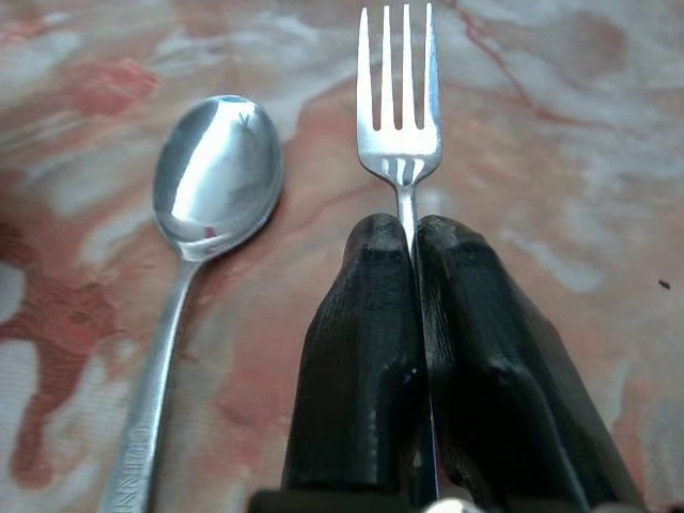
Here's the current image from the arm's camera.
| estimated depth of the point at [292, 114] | 0.170 metres |
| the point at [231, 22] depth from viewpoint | 0.221 metres |
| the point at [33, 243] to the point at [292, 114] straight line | 0.099 metres |
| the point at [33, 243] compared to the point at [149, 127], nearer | The point at [33, 243] |
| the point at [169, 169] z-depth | 0.135 metres |
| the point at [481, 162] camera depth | 0.150 metres |
